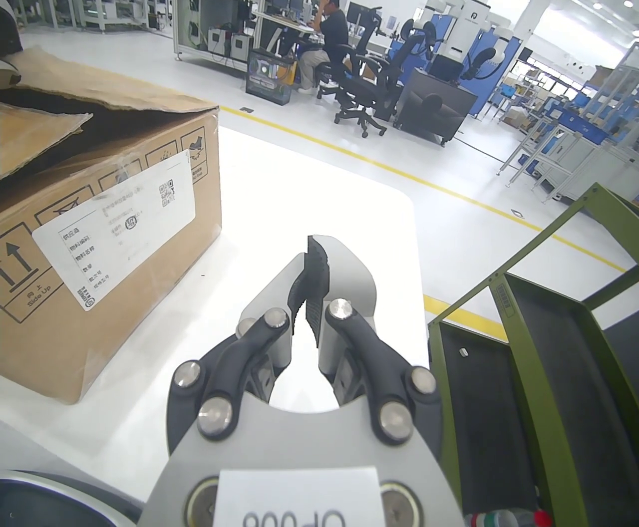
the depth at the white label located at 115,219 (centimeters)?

16.0 centimeters

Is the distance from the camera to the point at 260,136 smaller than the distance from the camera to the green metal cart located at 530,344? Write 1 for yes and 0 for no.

0

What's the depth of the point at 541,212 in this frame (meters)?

2.451 meters

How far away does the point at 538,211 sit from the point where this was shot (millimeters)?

2449 millimeters

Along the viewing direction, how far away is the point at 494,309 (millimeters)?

1322 millimeters

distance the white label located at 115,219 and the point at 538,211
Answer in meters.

3.544 meters

